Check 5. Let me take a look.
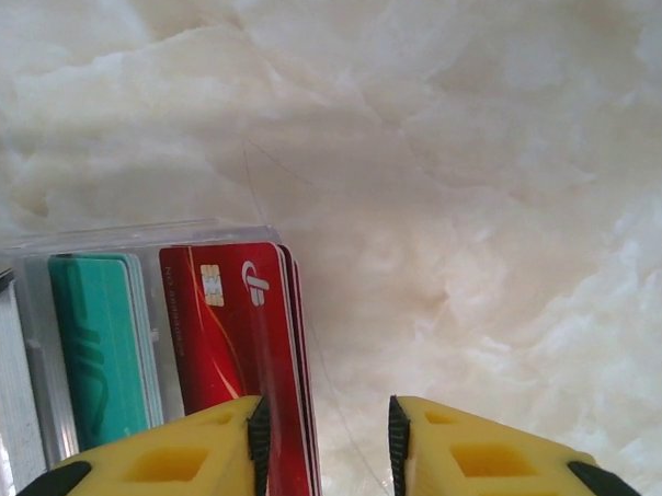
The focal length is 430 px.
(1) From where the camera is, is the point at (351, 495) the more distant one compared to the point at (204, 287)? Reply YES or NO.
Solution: YES
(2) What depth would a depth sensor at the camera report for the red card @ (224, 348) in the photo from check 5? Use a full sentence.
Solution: The distance from the camera to the red card @ (224, 348) in the photo from check 5 comes out to 104 mm.
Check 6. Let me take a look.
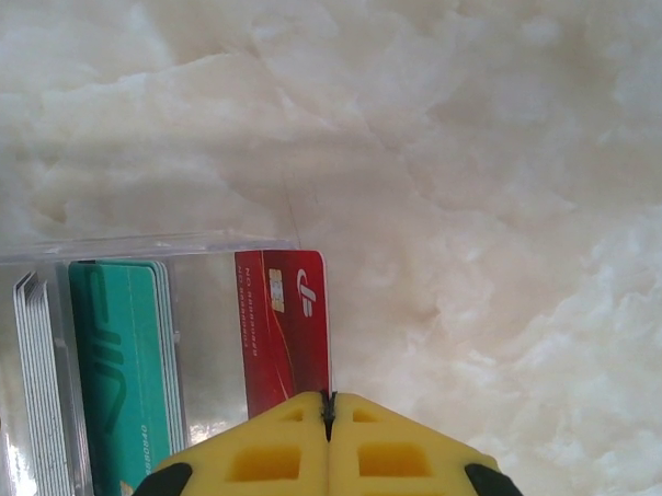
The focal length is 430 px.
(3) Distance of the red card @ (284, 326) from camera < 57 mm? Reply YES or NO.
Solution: NO
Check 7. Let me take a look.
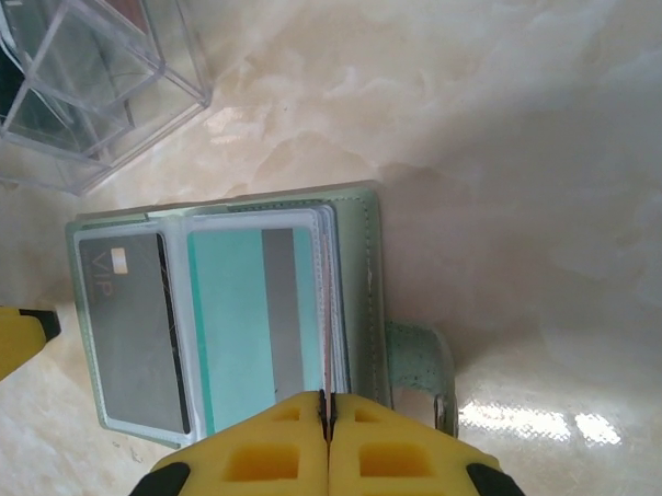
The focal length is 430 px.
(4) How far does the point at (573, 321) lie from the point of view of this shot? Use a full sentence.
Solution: From the lens, the point at (573, 321) is about 112 mm away.
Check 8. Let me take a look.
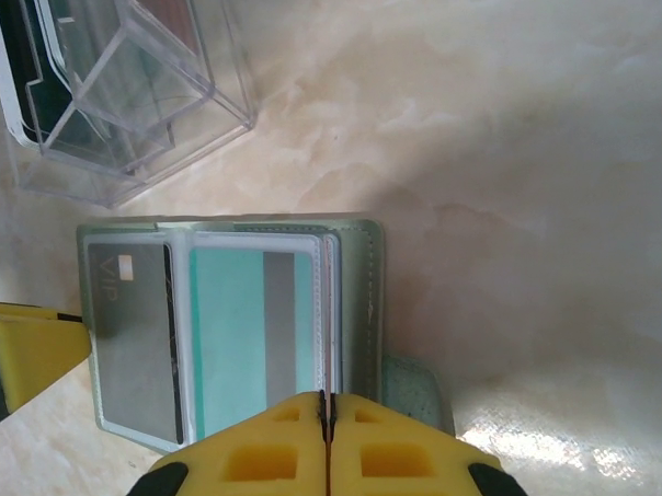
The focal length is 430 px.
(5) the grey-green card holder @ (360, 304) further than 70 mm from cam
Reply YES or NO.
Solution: YES
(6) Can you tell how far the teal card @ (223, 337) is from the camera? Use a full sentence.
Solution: The z-distance from the camera to the teal card @ (223, 337) is 161 mm.
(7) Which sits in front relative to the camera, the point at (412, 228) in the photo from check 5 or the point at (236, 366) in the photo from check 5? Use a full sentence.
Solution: Measured from the camera, the closer of the point at (412, 228) in the photo from check 5 and the point at (236, 366) in the photo from check 5 is the point at (236, 366) in the photo from check 5.
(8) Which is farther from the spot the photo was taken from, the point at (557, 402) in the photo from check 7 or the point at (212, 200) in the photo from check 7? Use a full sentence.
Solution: Comparing how far the point at (557, 402) in the photo from check 7 and the point at (212, 200) in the photo from check 7 are from the camera, the farther is the point at (212, 200) in the photo from check 7.
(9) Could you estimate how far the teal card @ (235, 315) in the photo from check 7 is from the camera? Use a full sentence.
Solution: The range from the camera to the teal card @ (235, 315) in the photo from check 7 is 153 mm.
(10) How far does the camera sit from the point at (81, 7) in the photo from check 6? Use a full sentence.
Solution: The point at (81, 7) in the photo from check 6 lies at roughly 159 mm from the camera.
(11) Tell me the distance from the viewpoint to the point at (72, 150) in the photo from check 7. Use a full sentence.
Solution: The z-distance from the camera to the point at (72, 150) in the photo from check 7 is 172 mm.
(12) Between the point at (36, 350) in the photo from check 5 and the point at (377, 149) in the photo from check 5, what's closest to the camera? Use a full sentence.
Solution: Between the point at (377, 149) in the photo from check 5 and the point at (36, 350) in the photo from check 5, the nearer to the camera turns out to be the point at (36, 350) in the photo from check 5.
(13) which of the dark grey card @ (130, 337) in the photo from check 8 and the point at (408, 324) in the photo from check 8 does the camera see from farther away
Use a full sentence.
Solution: Of the dark grey card @ (130, 337) in the photo from check 8 and the point at (408, 324) in the photo from check 8, the camera is farther from the dark grey card @ (130, 337) in the photo from check 8.
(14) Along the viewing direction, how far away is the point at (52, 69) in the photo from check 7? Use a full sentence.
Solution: The depth at the point at (52, 69) in the photo from check 7 is 117 mm.
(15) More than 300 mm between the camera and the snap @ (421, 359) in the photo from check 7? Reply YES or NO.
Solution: NO
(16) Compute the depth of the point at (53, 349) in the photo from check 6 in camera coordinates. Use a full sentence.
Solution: The estimated depth of the point at (53, 349) in the photo from check 6 from the camera is 114 mm.
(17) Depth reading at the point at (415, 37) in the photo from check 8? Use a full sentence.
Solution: The point at (415, 37) in the photo from check 8 has a depth from the camera of 123 mm.
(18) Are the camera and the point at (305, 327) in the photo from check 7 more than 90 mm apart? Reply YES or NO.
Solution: YES
